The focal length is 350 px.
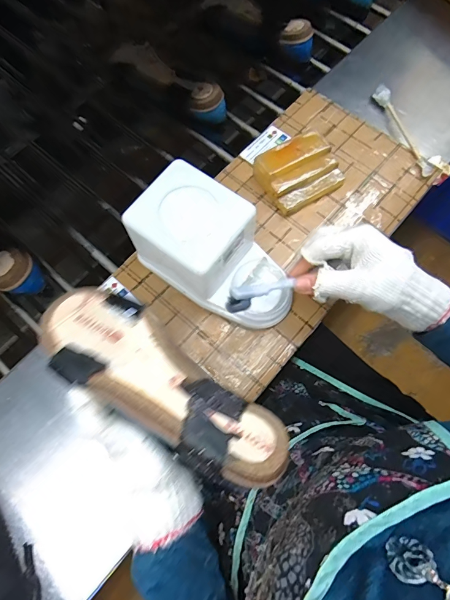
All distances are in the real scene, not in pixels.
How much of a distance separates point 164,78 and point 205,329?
0.415 metres

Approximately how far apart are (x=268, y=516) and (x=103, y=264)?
378 millimetres

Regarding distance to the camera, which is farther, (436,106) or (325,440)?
(436,106)

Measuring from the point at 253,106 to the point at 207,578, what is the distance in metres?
0.671

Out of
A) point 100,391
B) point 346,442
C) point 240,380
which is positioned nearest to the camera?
point 100,391

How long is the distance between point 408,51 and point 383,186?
1.062 ft

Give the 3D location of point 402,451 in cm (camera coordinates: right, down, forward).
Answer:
(11.2, 9.6, 22.3)

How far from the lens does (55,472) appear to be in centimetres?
39.7

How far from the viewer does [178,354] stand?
0.949 feet

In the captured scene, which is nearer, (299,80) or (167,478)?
(167,478)

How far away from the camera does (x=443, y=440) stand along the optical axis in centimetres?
22.5

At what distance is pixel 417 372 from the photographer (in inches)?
20.67

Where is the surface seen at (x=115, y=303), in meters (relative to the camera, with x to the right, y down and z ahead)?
(-0.095, 0.003, 0.306)

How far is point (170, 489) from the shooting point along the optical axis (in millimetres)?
271

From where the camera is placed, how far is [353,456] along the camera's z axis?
0.241 meters

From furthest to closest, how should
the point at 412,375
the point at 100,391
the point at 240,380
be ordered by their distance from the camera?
the point at 412,375
the point at 240,380
the point at 100,391

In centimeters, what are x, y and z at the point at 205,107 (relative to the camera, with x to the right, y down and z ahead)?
(-3.0, -29.9, 54.7)

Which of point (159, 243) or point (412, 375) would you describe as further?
point (412, 375)

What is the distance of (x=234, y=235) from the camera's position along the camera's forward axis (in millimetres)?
355

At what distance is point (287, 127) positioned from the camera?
52.4 centimetres

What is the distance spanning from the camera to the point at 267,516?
307 mm

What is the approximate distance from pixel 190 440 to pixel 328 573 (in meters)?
0.118

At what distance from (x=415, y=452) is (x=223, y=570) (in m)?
0.241
